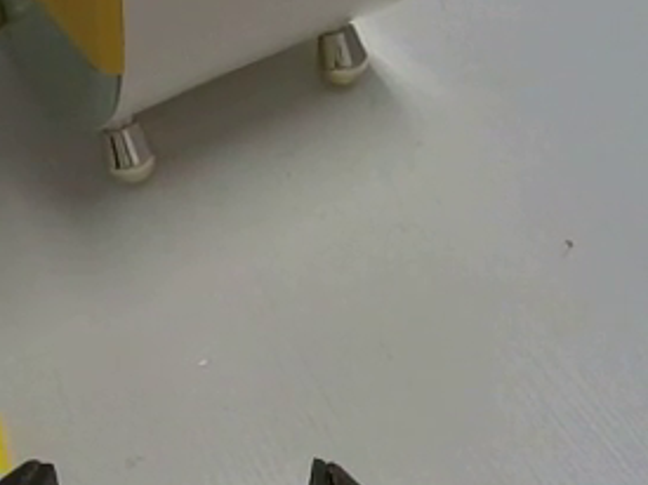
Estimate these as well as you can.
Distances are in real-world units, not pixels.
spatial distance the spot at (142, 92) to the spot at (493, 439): 20.0 cm
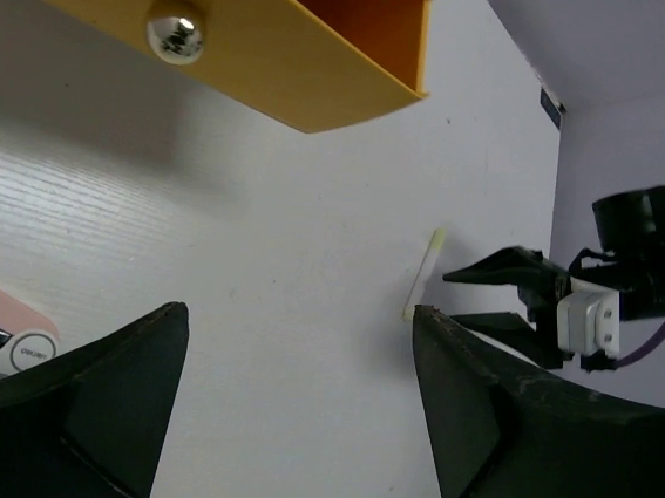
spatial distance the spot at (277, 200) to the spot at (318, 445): 22.2 cm
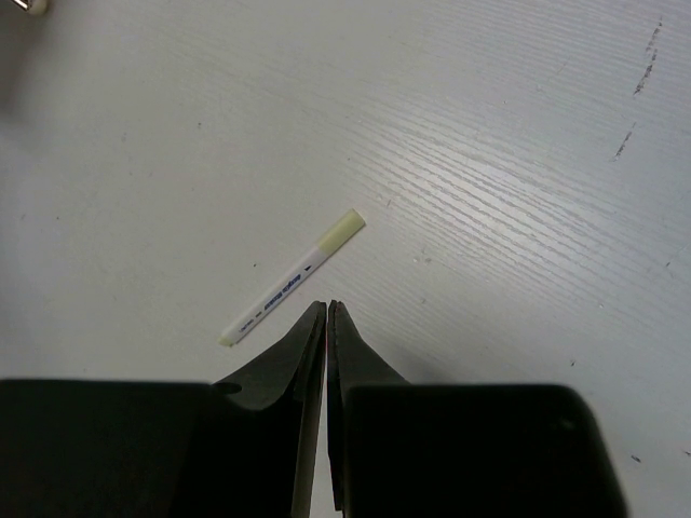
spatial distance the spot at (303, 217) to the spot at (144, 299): 13.9 cm
